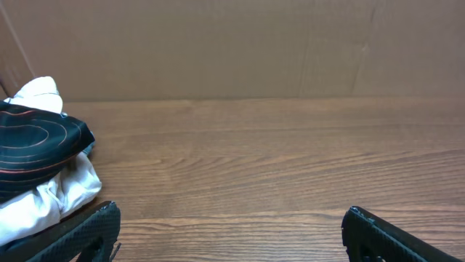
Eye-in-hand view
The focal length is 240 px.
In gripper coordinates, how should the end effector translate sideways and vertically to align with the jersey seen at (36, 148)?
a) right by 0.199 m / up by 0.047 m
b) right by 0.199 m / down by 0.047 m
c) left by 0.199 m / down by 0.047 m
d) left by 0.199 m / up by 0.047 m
c
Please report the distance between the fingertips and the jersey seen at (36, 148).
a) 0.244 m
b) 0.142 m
a
